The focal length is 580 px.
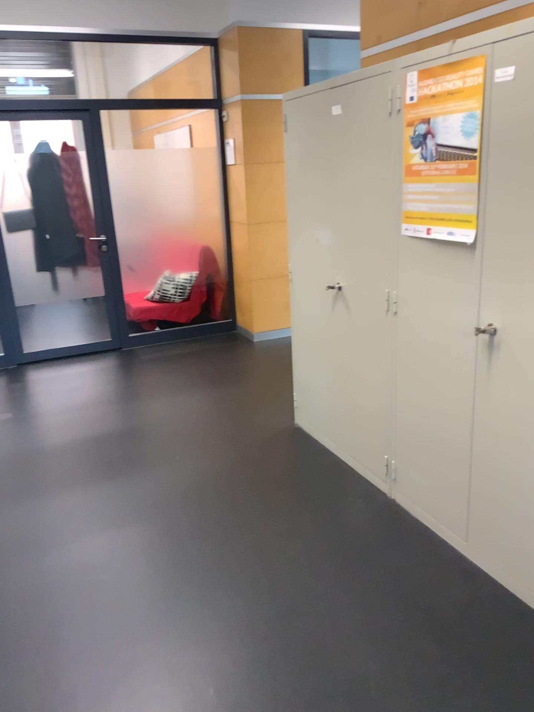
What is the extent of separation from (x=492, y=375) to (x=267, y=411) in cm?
199

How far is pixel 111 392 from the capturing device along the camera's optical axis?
4328 mm

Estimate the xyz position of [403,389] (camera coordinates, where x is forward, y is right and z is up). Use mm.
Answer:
(2547, 599, -180)

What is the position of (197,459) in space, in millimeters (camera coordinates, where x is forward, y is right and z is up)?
(3256, -381, -617)

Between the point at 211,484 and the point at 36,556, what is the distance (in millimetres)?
886

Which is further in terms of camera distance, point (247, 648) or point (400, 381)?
point (400, 381)

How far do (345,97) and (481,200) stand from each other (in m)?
0.93

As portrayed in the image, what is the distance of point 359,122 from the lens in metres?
2.51

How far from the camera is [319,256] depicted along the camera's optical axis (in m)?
3.01

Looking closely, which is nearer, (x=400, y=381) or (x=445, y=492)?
(x=445, y=492)

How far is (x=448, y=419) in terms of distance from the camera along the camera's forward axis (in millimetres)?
2301

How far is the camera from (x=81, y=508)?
2809 millimetres

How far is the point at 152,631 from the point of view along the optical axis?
2.03 m

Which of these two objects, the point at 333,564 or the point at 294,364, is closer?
the point at 333,564

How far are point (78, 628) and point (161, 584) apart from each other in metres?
0.34

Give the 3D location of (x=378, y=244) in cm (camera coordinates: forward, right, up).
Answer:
(253, 49, 45)

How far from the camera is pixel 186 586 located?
7.36 ft

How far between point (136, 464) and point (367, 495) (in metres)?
1.27

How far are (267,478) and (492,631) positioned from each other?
1334mm

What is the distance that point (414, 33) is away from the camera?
2.83 meters

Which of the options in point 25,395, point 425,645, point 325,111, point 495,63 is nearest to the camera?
point 495,63

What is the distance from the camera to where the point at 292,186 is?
3.08 metres

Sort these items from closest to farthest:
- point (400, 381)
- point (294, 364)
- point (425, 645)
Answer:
point (425, 645), point (400, 381), point (294, 364)
